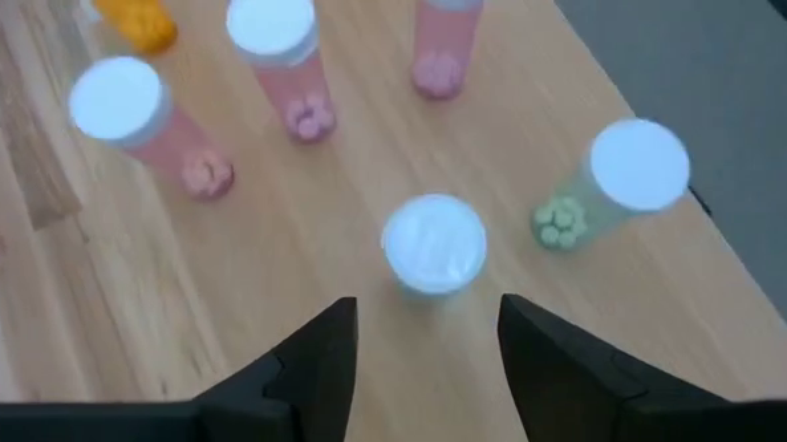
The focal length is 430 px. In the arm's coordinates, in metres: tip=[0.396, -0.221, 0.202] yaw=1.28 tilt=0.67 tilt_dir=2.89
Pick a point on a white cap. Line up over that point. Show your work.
White cap: pixel (434, 234)
Spot straight below the gripper: (421, 335)
Offset right in the picture ≈ 0.002 m
Offset up in the picture ≈ 0.019 m
Picture right, in the arm's axes = (cos(yaw), sin(yaw)) = (cos(1.28), sin(1.28)) = (0.287, 0.958)
Picture up, in the arm's axes = (-sin(yaw), cos(yaw)) = (-0.958, 0.287)
Move = offset right × picture right + offset up × picture up = 0.002 × (0.287, 0.958) + 0.019 × (-0.958, 0.287) = (-0.018, 0.007) m
Goal = tip + move = (0.396, -0.221) + (-0.018, 0.007) = (0.378, -0.214) m
Distance to move = √((-0.018)² + 0.007²) = 0.019 m
Lined up already (within 0.02 m)? 0.019 < 0.02, so yes
